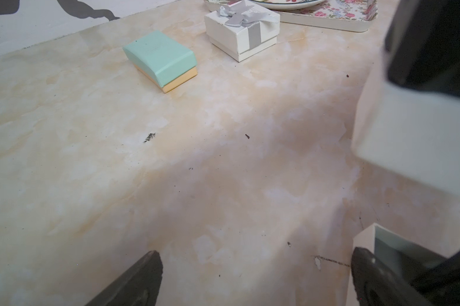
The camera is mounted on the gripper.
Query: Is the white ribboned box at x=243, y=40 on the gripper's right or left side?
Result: left
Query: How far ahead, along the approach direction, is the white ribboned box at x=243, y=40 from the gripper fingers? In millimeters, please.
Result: 220
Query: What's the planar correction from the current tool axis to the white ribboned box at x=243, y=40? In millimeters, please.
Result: left by 14; up by 92
